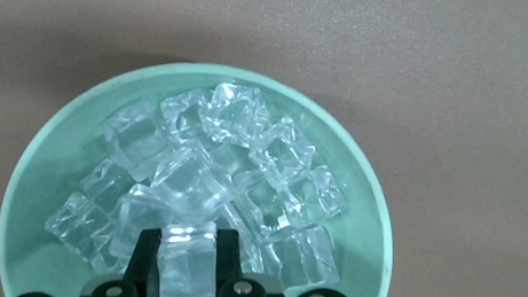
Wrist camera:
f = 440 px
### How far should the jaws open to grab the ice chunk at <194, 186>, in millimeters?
29 millimeters, roughly.

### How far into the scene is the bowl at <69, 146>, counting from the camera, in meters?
Depth: 0.167 meters.

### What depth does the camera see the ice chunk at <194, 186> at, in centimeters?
It's 17.3 centimeters away.

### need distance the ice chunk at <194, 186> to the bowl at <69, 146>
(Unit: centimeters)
Approximately 5.0 centimeters.

